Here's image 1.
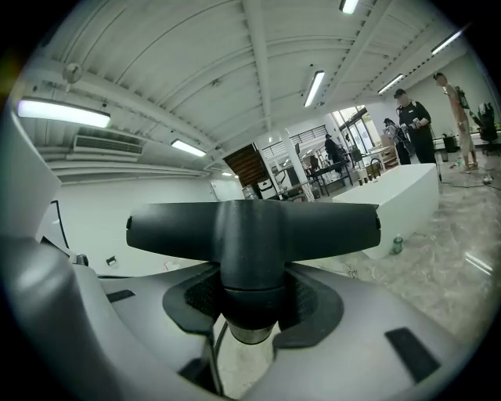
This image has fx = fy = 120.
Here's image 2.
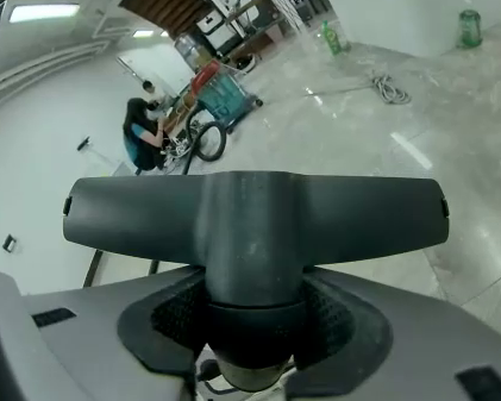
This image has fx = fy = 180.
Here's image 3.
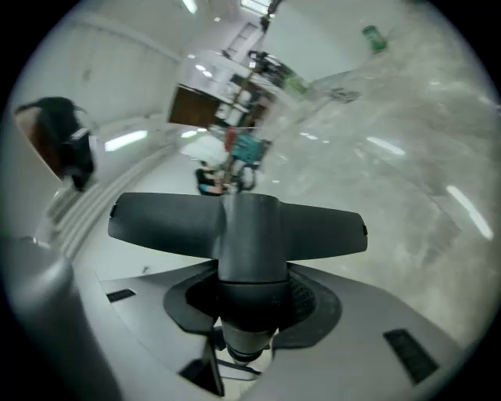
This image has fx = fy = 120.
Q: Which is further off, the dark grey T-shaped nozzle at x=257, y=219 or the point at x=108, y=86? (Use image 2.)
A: the point at x=108, y=86
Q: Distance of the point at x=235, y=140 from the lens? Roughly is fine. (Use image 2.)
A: 1.0m
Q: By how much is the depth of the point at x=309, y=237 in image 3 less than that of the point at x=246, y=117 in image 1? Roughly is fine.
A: 2.6m
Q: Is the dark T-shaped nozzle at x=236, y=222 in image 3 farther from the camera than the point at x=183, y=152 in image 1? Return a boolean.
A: false
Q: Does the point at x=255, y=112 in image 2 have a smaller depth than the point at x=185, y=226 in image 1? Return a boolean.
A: false
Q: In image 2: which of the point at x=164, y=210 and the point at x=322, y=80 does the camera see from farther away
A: the point at x=322, y=80
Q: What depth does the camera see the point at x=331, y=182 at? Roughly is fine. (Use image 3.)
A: 0.4m
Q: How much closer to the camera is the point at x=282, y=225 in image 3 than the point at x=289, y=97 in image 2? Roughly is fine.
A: 0.8m
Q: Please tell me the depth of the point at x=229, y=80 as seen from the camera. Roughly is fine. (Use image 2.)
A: 1.0m
